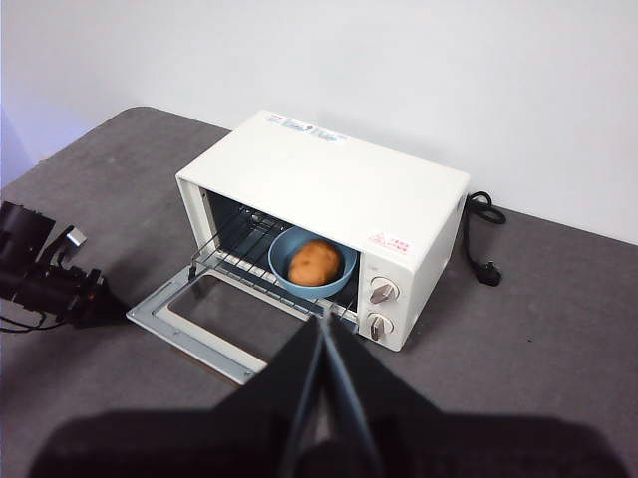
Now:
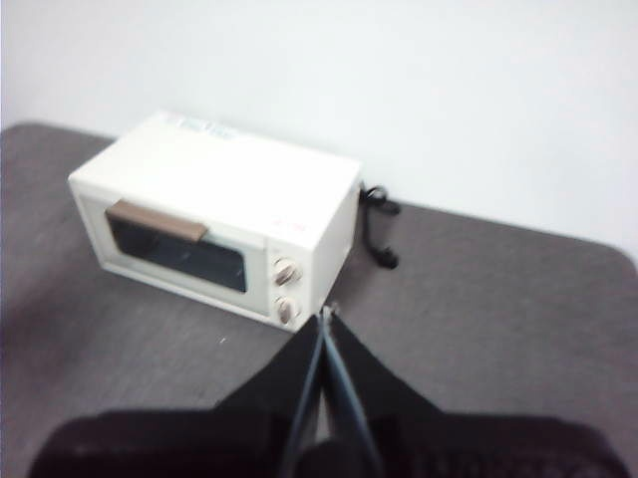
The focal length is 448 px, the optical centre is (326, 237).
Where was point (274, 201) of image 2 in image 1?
[376, 213]
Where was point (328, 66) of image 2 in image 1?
[441, 60]
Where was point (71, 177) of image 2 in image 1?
[180, 174]
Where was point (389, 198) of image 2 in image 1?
[494, 205]
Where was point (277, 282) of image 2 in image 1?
[372, 299]
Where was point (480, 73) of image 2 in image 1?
[622, 74]
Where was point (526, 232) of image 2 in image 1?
out of view
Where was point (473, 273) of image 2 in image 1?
[588, 299]
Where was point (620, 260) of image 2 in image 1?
out of view
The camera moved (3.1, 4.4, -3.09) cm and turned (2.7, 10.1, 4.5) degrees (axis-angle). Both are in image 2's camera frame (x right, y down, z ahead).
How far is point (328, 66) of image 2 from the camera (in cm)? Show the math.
Same point in image 1: (441, 60)
Lens distortion: small
With the camera's turn undone = (441, 60) rotated by (-2.7, -10.1, -4.5) degrees = (346, 83)
Disparity in x = 346 − 328 = 18 px
Pixels from centre = 346 − 326 = 20 px
Depth = (focal length × move right − pixels from centre × move ahead) / disparity = (448 × 3.1 − 20 × (-3.09)) / 18 = (1388.8 − (-61.8)) / 18 = 1450.6 / 18 = 80.6 cm
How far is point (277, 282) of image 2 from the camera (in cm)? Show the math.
Same point in image 1: (372, 299)
Lens distortion: small
With the camera's turn undone = (372, 299) rotated by (-2.7, -10.1, -4.5) degrees = (299, 320)
Disparity in y = 320 − 282 = 38 px
Pixels from centre = 320 − 237 = 83 px
Depth = (focal length × move down − pixels from centre × move ahead) / disparity = (448 × 4.4 − 83 × (-3.09)) / 38 = (1971.2 − (-256.47)) / 38 = 2227.67 / 38 = 58.6 cm
